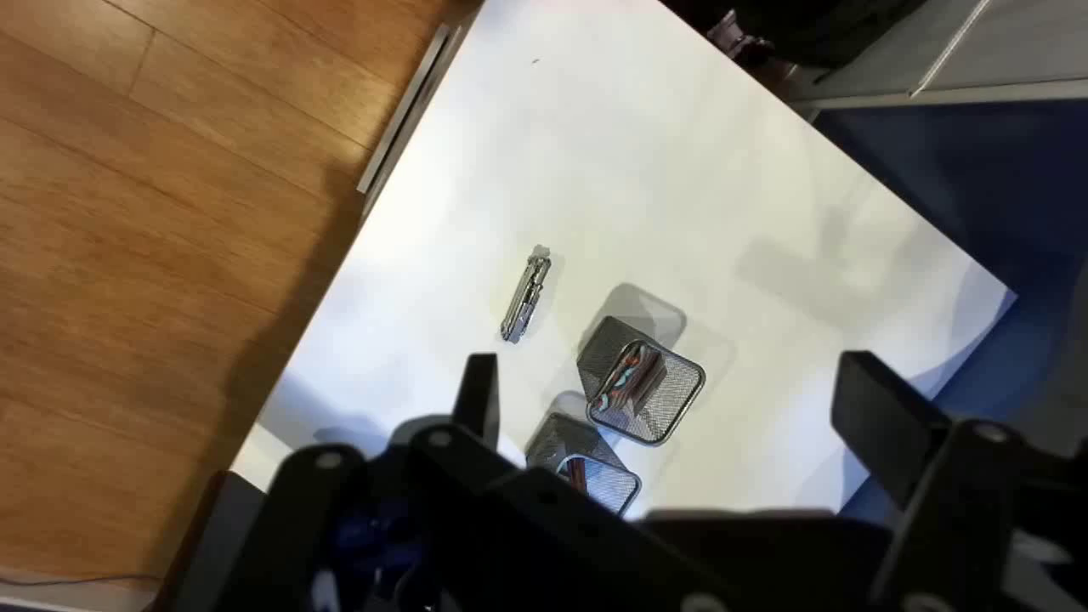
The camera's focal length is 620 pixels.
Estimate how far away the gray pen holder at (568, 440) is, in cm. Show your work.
Real size ~ 13.4 cm
Edges: (537, 433), (639, 489)
Size in the image = sqrt((639 - 537)**2 + (489 - 433)**2) = 116 px
Depth = focal length * real size / size in the image = 620 * 13.4 / 116 = 71.6 cm
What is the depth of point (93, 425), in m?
1.38
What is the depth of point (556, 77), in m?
0.58
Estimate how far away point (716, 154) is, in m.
0.64
